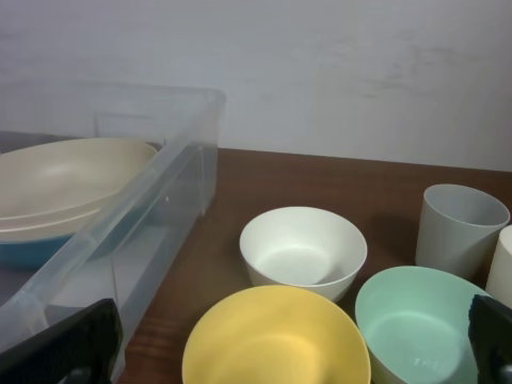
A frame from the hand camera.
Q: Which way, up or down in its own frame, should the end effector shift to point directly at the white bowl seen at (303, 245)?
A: down
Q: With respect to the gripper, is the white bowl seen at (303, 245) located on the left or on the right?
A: right
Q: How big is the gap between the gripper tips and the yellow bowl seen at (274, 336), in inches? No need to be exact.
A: about 8 in
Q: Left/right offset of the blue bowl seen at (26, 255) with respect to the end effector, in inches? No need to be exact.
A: left: 9 in
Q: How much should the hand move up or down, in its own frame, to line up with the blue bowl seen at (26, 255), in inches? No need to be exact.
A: down: 4 in
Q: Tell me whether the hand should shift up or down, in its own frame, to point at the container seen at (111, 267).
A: down
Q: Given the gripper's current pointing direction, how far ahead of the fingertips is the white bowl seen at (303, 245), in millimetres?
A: about 249 mm
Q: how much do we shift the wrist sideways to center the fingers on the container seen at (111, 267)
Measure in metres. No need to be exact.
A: left: 0.11 m
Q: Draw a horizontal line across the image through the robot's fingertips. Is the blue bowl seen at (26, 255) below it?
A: no
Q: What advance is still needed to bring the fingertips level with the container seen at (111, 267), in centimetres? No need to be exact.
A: about 10 cm
